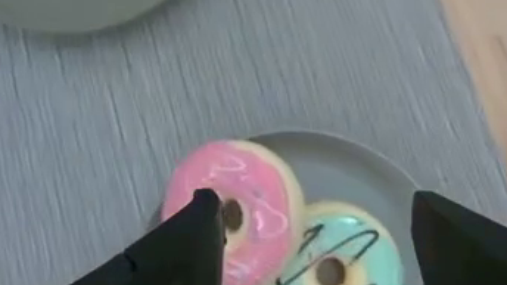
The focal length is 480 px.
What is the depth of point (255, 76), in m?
0.32
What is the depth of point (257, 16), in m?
0.33
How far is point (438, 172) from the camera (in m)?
0.31
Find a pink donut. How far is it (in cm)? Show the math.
Location: (232, 167)
Edge pixels: (191, 152), (284, 263)
Span in the image = √((284 - 191)² + (263 - 152)²) = 145 px
Physical span ≈ 7.9 cm
Distance = focal length × physical span / span in the image = 480 × 7.9 / 145 = 26.2 cm
